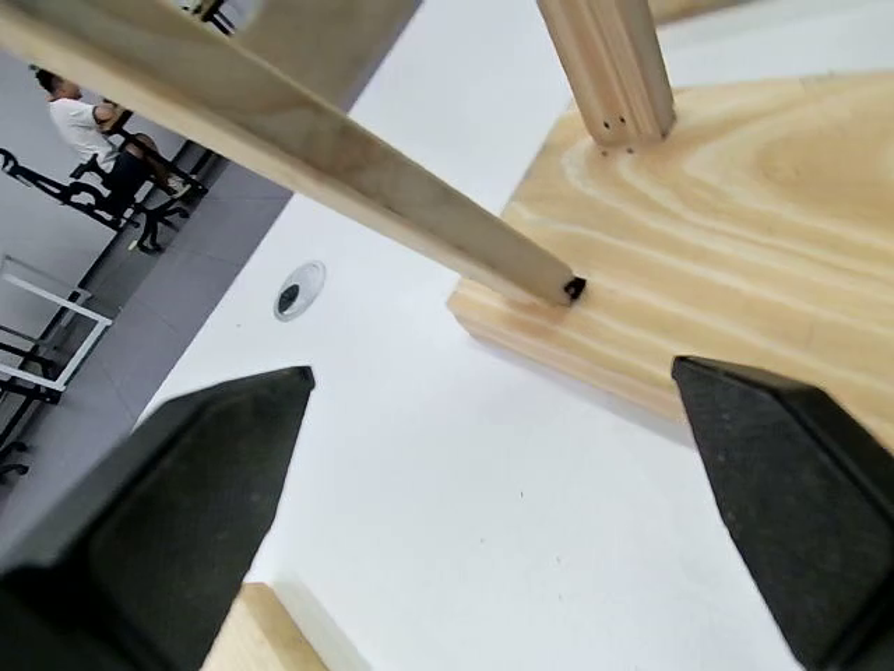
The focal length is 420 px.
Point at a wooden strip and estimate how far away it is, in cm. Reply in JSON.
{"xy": [141, 52], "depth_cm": 7.9}
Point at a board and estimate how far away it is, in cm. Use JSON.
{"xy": [734, 241], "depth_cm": 15.2}
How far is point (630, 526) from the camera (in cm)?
15.3
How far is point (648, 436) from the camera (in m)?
0.163
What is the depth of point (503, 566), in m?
0.170
